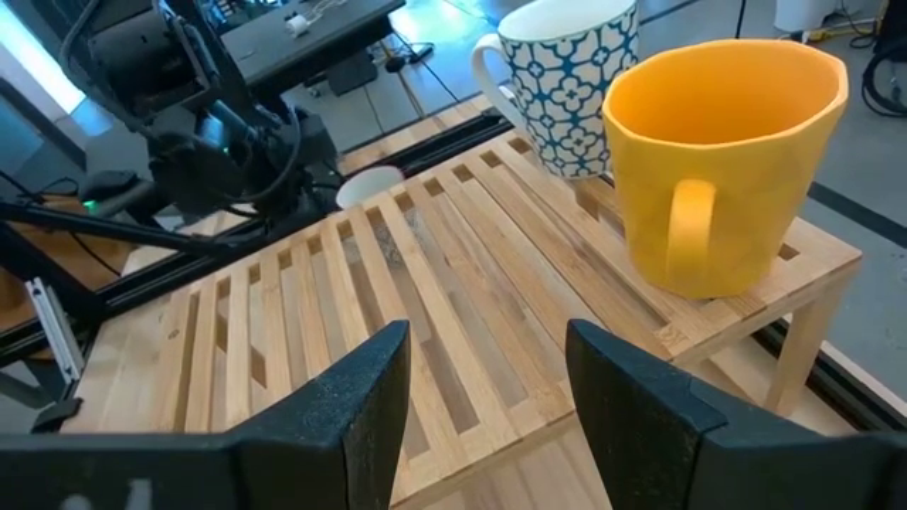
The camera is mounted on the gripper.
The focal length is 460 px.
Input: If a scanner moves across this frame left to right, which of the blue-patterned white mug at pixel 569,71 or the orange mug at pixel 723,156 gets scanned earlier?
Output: the blue-patterned white mug
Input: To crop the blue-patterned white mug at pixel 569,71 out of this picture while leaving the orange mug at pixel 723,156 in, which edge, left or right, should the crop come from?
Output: left
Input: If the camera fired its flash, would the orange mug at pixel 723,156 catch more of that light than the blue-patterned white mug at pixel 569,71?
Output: yes
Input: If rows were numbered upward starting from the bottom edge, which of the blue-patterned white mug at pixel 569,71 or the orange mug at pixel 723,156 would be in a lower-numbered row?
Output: the orange mug
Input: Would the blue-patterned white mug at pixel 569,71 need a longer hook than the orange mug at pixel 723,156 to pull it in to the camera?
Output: yes
